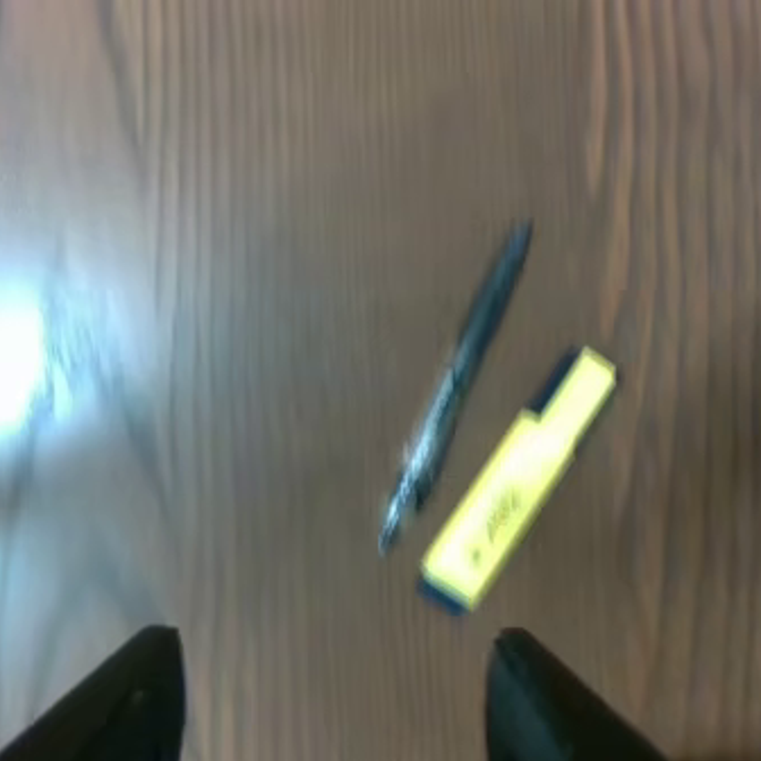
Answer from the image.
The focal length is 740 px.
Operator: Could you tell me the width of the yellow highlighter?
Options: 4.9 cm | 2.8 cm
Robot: 2.8 cm
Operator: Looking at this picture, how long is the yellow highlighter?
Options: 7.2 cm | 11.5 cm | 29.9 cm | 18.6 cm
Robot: 11.5 cm
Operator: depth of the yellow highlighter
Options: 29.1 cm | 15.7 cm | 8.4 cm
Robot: 29.1 cm
